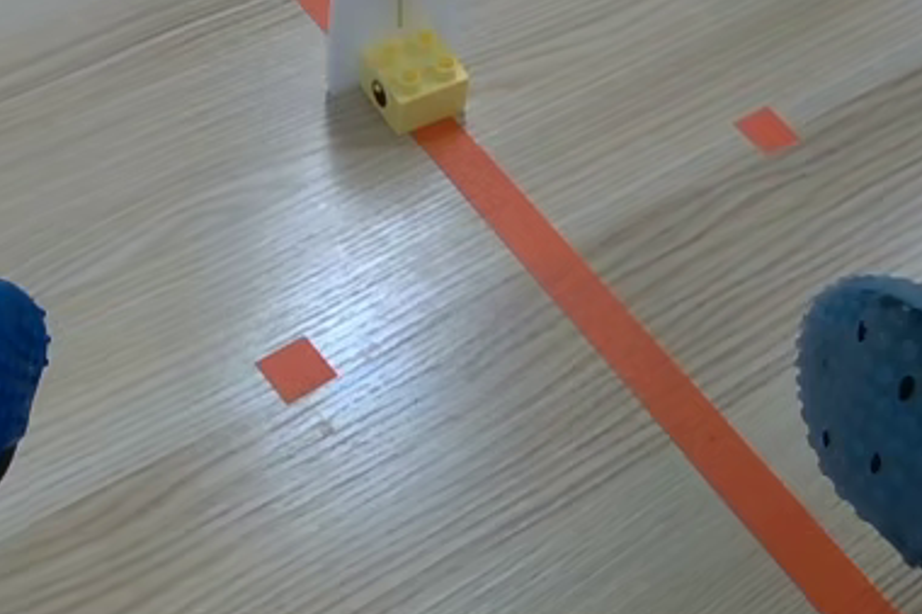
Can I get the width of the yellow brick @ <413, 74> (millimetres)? about 39 mm
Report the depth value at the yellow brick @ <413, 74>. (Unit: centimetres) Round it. about 37 cm
